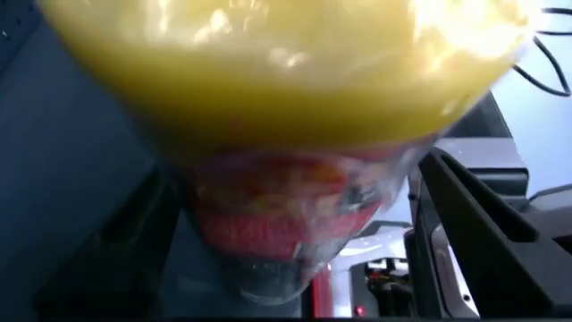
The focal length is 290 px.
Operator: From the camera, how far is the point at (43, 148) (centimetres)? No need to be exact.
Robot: Maybe 25 cm.
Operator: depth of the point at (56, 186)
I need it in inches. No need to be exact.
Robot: The point at (56, 186) sits about 9 in away.
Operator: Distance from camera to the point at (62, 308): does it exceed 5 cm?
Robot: yep
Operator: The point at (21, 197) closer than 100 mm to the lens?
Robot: nope
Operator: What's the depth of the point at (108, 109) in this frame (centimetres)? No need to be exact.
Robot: 28 cm or so.
